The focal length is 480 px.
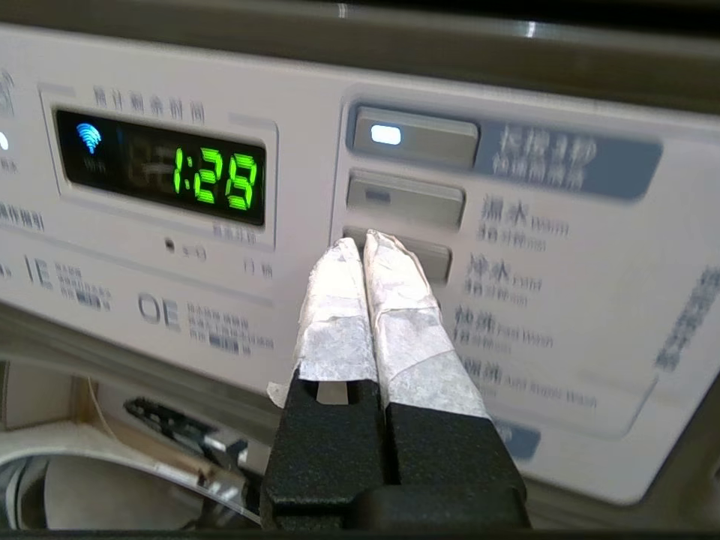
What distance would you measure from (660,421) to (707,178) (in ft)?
0.213

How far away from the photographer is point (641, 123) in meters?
0.110

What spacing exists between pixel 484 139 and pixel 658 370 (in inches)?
2.93

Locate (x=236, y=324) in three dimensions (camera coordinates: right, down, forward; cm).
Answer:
(-4.3, 1.8, 16.3)

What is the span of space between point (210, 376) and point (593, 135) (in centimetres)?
14.3

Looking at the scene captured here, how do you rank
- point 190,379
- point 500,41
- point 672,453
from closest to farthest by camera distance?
point 500,41 → point 672,453 → point 190,379

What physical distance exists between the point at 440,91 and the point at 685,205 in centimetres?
6.2

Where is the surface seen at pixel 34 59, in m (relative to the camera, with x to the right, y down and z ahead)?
(-0.101, -0.065, 0.140)

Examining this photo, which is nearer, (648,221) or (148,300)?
(648,221)

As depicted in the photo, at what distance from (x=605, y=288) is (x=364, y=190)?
0.065m

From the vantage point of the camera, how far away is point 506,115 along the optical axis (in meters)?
0.115

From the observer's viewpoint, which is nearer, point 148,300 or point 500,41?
point 500,41

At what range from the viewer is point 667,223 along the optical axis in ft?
0.382

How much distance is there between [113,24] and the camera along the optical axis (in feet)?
0.427

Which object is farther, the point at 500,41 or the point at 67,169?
the point at 67,169

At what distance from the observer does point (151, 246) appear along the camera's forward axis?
15.7 centimetres

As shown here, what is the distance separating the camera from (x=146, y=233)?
155 mm

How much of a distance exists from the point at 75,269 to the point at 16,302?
4.6 cm

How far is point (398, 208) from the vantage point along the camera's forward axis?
0.131 meters

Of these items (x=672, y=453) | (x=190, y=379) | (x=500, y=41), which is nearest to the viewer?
(x=500, y=41)

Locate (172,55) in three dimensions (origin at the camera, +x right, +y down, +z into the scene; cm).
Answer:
(-5.2, -5.9, 12.9)

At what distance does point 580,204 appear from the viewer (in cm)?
11.9

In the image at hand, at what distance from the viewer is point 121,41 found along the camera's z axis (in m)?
0.131
